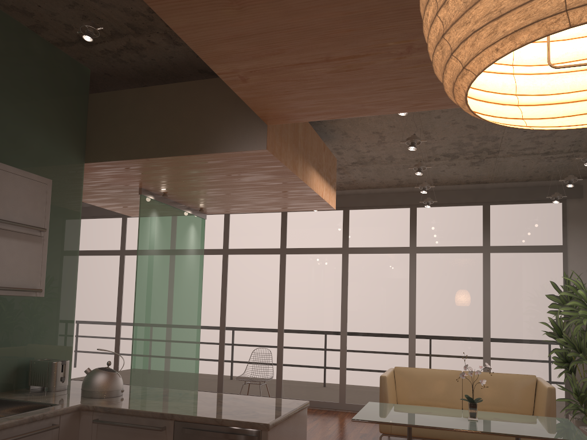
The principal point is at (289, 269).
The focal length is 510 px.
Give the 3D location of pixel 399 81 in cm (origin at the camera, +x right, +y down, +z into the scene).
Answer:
(62, -105, 284)

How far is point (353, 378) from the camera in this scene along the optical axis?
25.0 ft

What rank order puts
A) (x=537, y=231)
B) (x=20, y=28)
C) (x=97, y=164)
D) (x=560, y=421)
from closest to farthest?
(x=20, y=28) → (x=97, y=164) → (x=560, y=421) → (x=537, y=231)

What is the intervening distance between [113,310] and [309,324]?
3650 millimetres

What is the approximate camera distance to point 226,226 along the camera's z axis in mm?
8506

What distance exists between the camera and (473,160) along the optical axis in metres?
6.20

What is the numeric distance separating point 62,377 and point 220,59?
234cm

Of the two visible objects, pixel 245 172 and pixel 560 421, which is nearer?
pixel 245 172

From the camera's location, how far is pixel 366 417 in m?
4.49

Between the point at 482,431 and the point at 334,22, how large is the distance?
333 cm

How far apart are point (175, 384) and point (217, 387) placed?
2.94m

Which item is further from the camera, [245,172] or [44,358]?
[245,172]

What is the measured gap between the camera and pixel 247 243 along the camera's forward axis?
8.37 metres

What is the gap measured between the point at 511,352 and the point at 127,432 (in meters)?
5.71

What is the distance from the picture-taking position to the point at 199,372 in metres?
8.43

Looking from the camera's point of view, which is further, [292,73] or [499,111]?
[292,73]

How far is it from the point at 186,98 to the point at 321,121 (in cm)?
169

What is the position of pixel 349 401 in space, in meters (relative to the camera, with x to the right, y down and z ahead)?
(0.90, 1.99, 7.62)

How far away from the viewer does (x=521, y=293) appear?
23.0ft

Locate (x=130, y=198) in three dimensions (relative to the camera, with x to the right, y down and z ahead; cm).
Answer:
(-167, -74, 533)

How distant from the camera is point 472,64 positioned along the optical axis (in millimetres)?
561

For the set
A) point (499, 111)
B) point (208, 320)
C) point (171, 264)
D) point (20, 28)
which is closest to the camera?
point (499, 111)

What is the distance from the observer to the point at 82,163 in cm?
404
